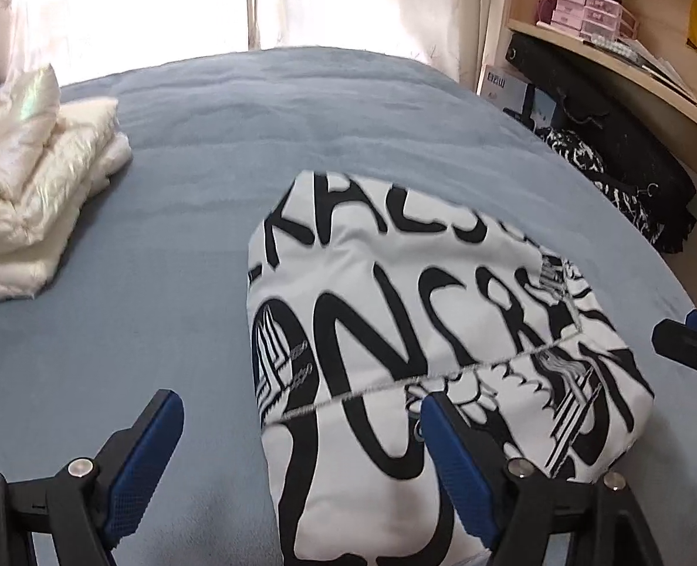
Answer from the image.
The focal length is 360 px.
folded cream puffer coat (x, y) - <13, 198>
the point at <186, 176> or the point at <231, 126> in front - the point at <186, 176>
